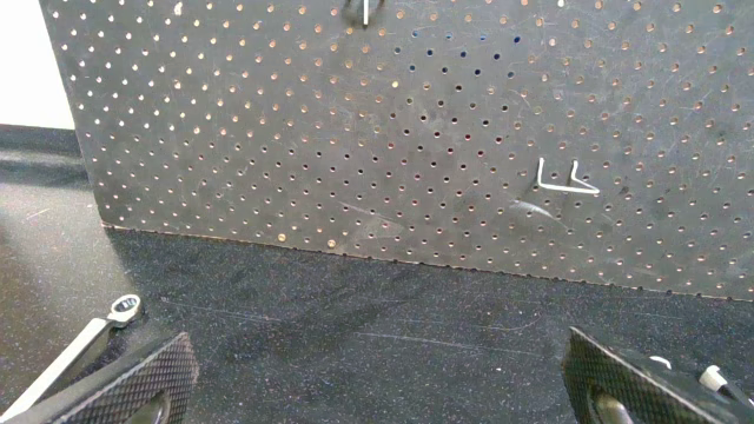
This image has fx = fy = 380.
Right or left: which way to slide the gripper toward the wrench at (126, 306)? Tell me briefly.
To center on the wrench at (126, 306), the arm must translate left.

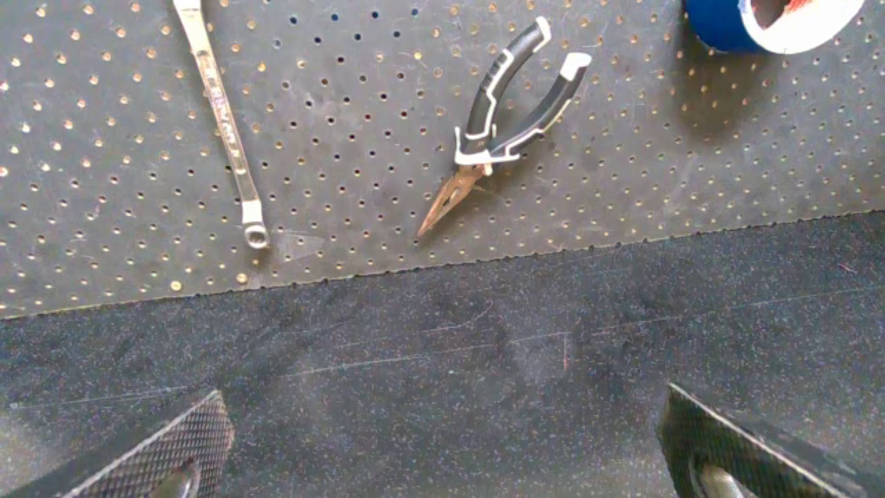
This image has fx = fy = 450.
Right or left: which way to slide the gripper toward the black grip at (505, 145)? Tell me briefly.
To center on the black grip at (505, 145), the arm must translate right.

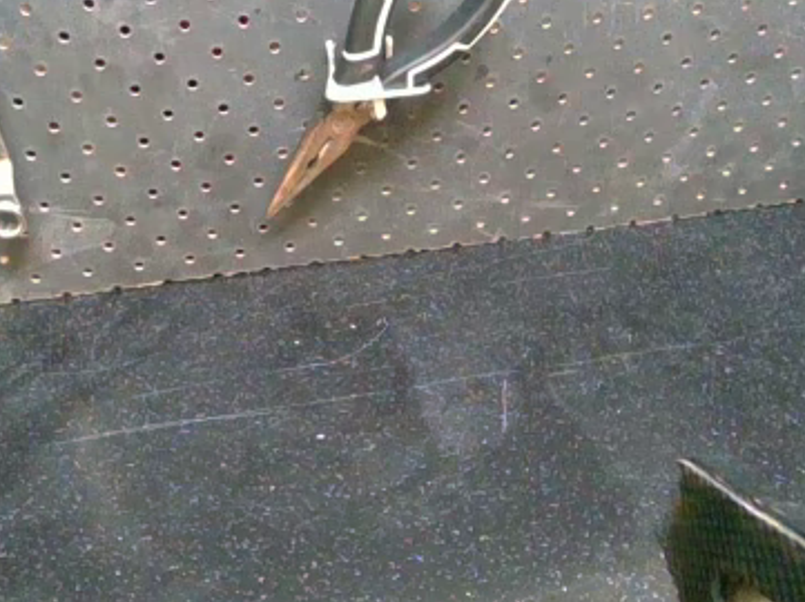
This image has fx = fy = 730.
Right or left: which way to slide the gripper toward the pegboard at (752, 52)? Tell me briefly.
To center on the pegboard at (752, 52), the arm must translate right.

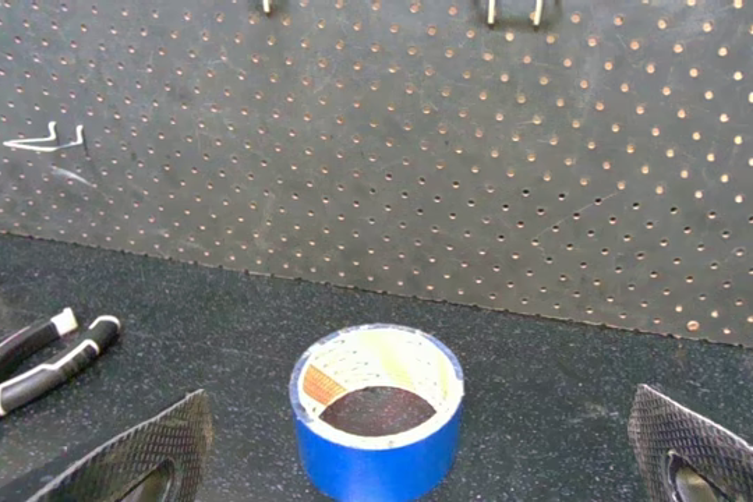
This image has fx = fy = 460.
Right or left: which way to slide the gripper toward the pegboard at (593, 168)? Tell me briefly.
To center on the pegboard at (593, 168), the arm must translate right.

